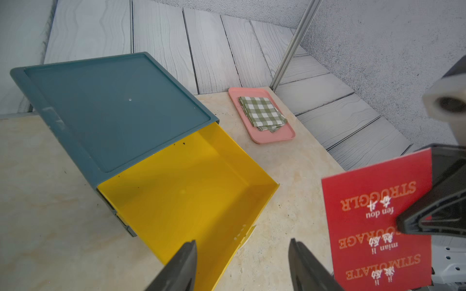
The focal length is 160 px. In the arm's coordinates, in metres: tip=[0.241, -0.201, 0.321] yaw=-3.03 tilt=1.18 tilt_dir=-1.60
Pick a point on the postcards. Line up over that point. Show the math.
Postcards: pixel (373, 226)
Going straight down, the gripper lands at: (188, 281)
Error right in the image: about 0.136 m
Error up in the image: about 0.027 m
Image right, in the arm's axes = (cos(yaw), sin(yaw)) = (cos(-3.03), sin(-3.03)) = (-0.994, -0.111)
Image up, in the arm's axes = (-sin(yaw), cos(yaw)) = (0.111, -0.994)
Move = error right * image right + error up * image up = 0.136 * (-0.994, -0.111) + 0.027 * (0.111, -0.994) = (-0.132, -0.042) m
Target = tip + move = (0.241, -0.201) + (-0.132, -0.042) = (0.109, -0.243) m
Distance to move = sqrt((-0.132)^2 + (-0.042)^2) = 0.139 m
Lined up already (within 0.02 m)? 0.139 >= 0.02, so no
